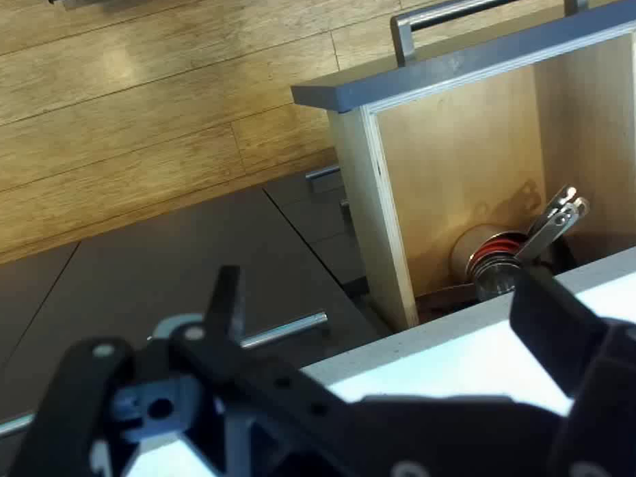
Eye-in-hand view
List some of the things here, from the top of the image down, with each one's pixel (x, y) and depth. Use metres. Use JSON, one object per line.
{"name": "dark grey cabinet", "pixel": [316, 208], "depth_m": 0.886}
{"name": "dark grey cabinet", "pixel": [122, 282], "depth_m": 0.790}

